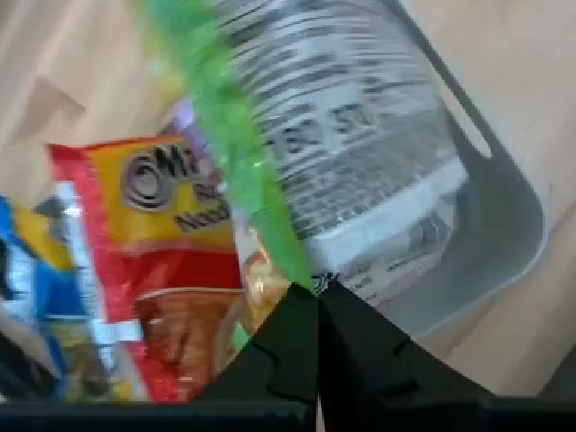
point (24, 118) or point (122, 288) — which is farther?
point (24, 118)

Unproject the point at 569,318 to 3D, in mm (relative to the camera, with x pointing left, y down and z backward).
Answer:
(-147, 54, -257)

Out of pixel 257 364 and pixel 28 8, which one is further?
pixel 28 8

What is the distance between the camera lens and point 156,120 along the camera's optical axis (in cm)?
27.8

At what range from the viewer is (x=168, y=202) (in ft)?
0.57

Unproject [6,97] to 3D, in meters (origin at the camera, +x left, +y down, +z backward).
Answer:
(0.176, -0.074, -0.291)

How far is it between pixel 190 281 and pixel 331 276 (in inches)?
3.50

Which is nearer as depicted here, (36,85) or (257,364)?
(257,364)

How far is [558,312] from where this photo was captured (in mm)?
257

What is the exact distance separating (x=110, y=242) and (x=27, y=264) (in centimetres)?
3.9

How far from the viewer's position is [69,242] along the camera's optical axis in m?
0.17

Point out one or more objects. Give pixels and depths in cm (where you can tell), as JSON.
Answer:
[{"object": "bin", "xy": [493, 226]}, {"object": "yellow-red packet", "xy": [159, 254], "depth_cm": 17.0}, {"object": "snack packet", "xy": [337, 137]}]

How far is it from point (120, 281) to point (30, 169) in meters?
0.17

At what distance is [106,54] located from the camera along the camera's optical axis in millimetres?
279

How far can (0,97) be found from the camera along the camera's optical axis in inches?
11.48

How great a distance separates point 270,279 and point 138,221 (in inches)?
3.46

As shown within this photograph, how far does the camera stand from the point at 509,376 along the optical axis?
264 millimetres

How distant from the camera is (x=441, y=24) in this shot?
251 millimetres
